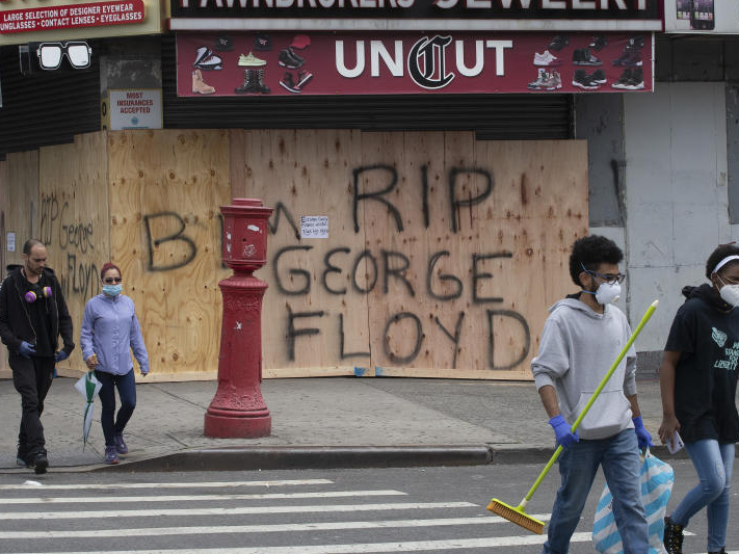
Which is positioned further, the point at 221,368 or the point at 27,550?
the point at 221,368

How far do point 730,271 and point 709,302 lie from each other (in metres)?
0.21

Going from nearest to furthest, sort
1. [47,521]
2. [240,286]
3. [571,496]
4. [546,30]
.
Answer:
[571,496] → [47,521] → [240,286] → [546,30]

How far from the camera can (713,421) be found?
6791 millimetres

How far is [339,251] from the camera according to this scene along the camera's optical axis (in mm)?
14485

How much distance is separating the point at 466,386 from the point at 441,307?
0.98m

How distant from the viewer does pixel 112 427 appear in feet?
33.6

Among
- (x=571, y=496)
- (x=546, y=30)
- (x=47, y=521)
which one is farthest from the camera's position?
(x=546, y=30)

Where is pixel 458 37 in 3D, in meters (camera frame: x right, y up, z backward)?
(0.99, 2.65, -13.87)

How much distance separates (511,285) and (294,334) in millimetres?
2628

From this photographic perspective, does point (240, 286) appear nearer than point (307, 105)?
Yes

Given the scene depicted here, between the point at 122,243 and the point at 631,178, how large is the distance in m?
6.11

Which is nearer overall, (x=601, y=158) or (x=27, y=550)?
(x=27, y=550)

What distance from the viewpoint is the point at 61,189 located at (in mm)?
14782

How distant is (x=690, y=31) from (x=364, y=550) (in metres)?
9.13

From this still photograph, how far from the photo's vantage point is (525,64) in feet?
46.0

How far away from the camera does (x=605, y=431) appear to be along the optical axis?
6.27 metres

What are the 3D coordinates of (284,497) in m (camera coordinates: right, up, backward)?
(-0.62, -1.61, -9.14)

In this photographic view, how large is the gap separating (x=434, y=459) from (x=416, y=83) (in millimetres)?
4777

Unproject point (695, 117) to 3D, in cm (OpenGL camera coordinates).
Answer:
(401, 195, -1533)

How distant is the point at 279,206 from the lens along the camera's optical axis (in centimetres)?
1431

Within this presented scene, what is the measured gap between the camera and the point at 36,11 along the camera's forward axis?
13.7 metres

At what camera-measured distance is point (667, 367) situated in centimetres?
684
